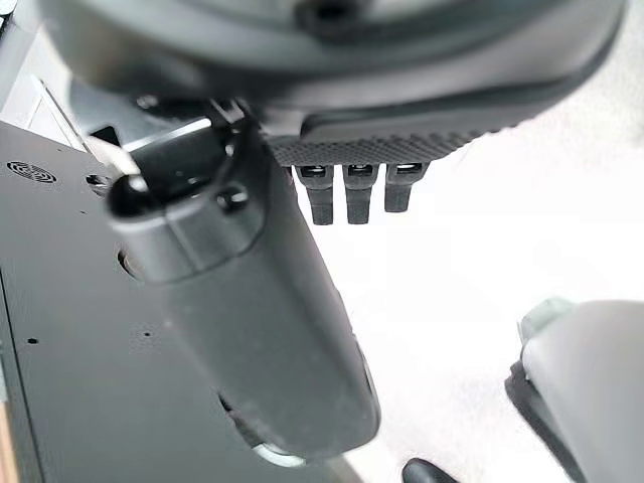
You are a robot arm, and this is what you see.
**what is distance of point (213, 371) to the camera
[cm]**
6.2cm.

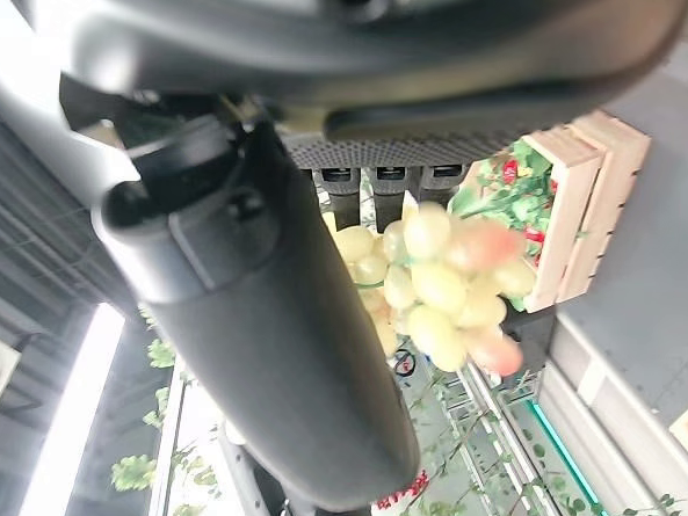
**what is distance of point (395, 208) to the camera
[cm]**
13.9cm.

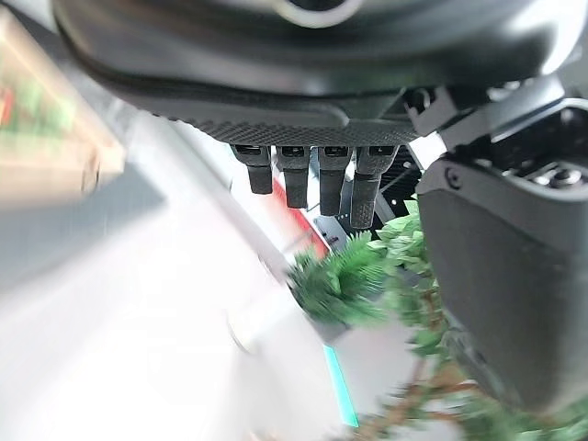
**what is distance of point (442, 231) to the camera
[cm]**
7.3cm.

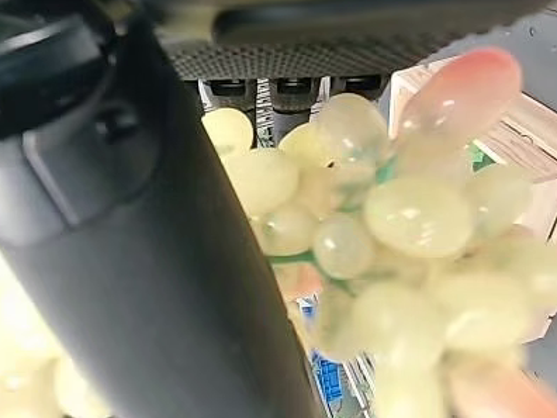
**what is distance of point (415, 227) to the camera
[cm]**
9.1cm.

